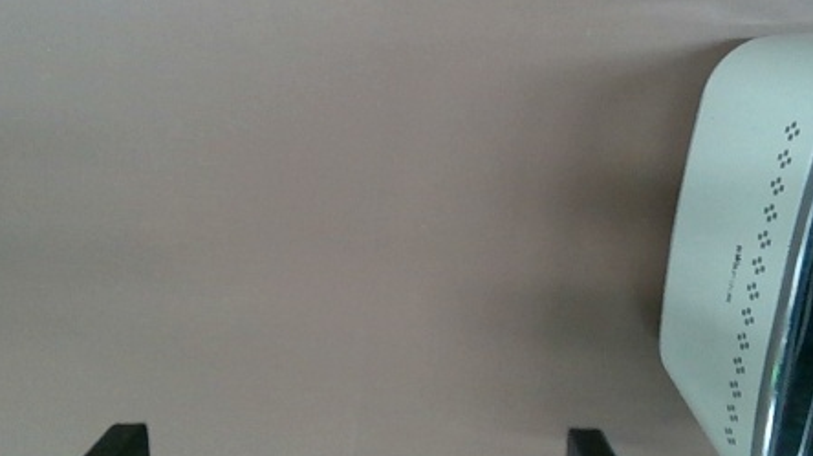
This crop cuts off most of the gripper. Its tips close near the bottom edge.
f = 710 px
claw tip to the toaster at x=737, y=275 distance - 10.7in
